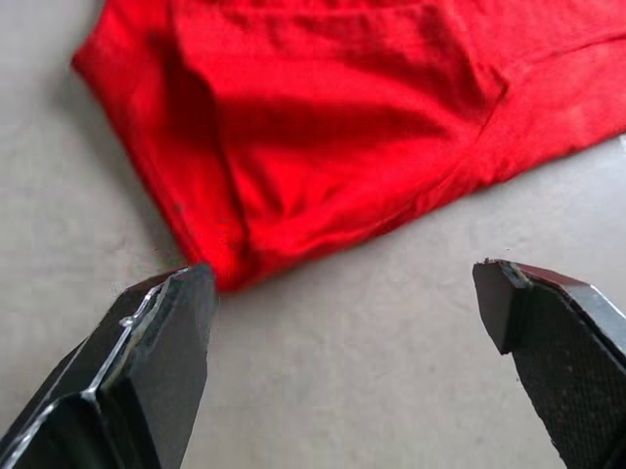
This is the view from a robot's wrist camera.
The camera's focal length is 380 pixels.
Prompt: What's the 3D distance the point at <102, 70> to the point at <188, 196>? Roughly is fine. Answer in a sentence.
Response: It comes to 6 centimeters.

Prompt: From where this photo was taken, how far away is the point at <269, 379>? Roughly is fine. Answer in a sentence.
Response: I'd say 14 centimeters.

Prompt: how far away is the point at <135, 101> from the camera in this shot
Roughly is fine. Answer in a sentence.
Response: Its depth is about 14 centimeters.

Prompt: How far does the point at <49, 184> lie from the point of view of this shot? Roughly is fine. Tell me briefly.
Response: 13 centimeters.

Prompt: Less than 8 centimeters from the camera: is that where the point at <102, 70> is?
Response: No

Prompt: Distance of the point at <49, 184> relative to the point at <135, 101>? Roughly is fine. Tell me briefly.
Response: Approximately 4 centimeters.

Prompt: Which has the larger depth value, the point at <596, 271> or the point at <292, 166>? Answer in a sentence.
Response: That would be the point at <596, 271>.

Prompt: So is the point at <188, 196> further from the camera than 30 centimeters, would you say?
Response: No

